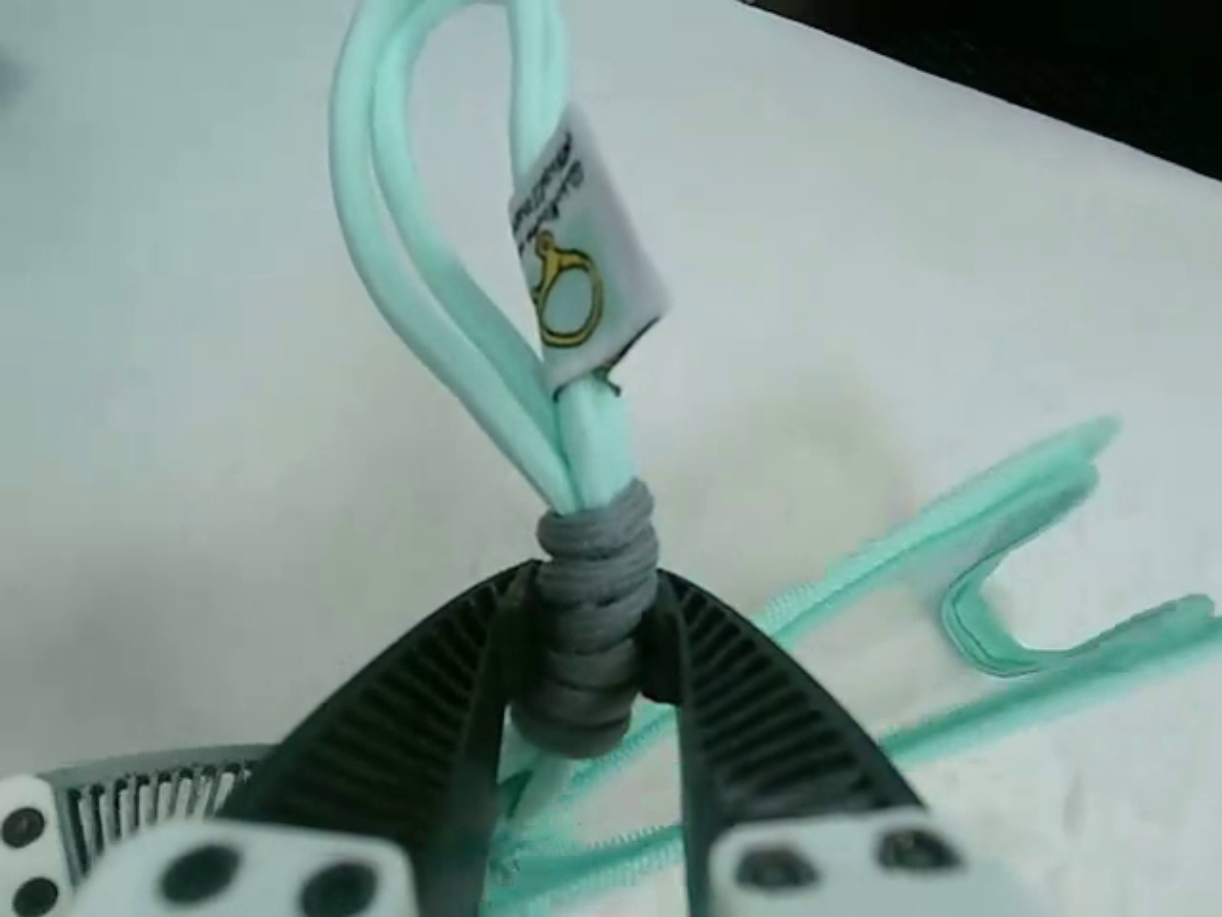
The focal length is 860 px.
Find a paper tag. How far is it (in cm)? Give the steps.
Location: (596, 287)
Edge pixels: (538, 160), (615, 362)
Size in pixels = sqrt((615 - 538)^2 + (362 - 160)^2) = 216 px
True size ≈ 3.1 cm
Depth = focal length * true size / size in pixels = 860 * 3.1 / 216 = 12.3 cm
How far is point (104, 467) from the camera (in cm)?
32.2
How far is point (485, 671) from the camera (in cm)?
10.8
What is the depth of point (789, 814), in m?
0.08
